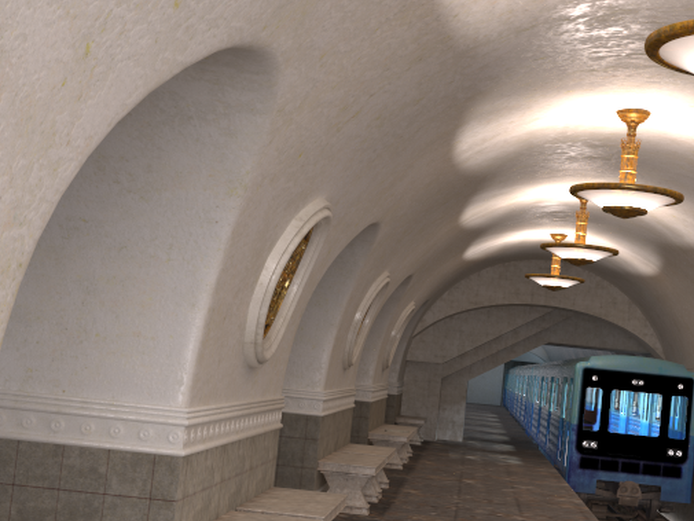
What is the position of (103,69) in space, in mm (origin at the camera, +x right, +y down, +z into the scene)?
(-767, -605, 3943)

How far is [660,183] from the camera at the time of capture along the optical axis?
13.8 m

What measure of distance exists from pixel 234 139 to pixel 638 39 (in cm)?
356

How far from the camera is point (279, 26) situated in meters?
5.15

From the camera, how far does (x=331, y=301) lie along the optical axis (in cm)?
1251

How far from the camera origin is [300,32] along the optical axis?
5.41 m

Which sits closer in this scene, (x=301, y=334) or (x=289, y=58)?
(x=289, y=58)

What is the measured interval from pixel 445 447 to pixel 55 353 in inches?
730

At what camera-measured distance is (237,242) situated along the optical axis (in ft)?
22.2

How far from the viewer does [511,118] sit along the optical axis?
10.4 metres

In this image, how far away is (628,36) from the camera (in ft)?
27.3

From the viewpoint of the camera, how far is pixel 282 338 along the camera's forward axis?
9.35m

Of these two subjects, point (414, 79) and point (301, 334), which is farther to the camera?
point (301, 334)

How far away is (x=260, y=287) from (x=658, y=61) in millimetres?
2933

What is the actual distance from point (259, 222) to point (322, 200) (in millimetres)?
1258

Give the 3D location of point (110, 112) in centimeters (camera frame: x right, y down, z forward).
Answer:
(-79, -50, 417)

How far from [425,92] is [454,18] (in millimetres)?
1291

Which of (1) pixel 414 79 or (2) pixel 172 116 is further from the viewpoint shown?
(1) pixel 414 79

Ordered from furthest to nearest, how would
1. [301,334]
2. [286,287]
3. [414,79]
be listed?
[301,334] > [286,287] > [414,79]

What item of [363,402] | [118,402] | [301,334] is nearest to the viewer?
[118,402]

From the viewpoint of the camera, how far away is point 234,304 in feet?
24.0

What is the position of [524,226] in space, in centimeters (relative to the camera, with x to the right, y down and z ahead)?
(277, -54, 1893)

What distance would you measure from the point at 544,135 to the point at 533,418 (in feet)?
72.9
